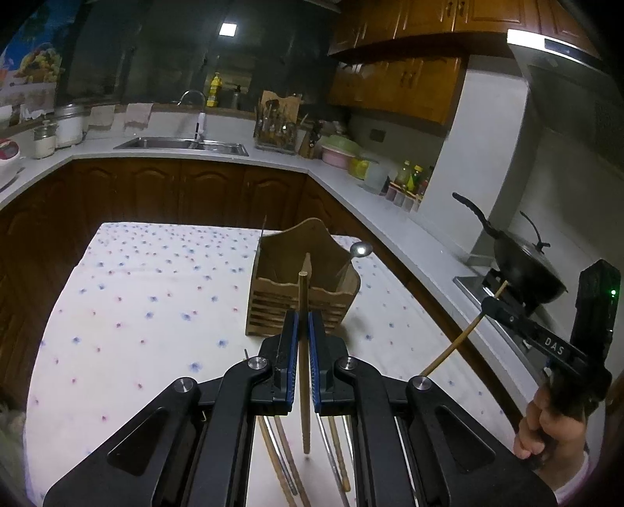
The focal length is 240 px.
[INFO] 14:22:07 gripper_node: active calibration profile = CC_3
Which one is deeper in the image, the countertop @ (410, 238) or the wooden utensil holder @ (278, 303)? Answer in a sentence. Ranking the wooden utensil holder @ (278, 303) and the countertop @ (410, 238) by depth, the farther comes out as the countertop.
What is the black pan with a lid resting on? The black pan is on the stove at the right side of the kitchen.
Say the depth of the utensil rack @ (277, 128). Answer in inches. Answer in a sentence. From where the picture was taken, the utensil rack @ (277, 128) is about 56.7 inches away.
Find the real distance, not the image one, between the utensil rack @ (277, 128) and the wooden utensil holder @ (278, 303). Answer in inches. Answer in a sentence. The direct distance between the utensil rack @ (277, 128) and the wooden utensil holder @ (278, 303) works out to 56.9 inches.
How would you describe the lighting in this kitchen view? Rather dim, with dark corners
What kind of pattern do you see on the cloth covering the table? The white cloth has a scattered pattern of small blue and reddish spots.
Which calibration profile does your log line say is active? The active calibration profile is CC_3.
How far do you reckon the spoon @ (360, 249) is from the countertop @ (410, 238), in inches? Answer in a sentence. Measured point to point, the spoon @ (360, 249) and the countertop @ (410, 238) are 21.0 inches apart.
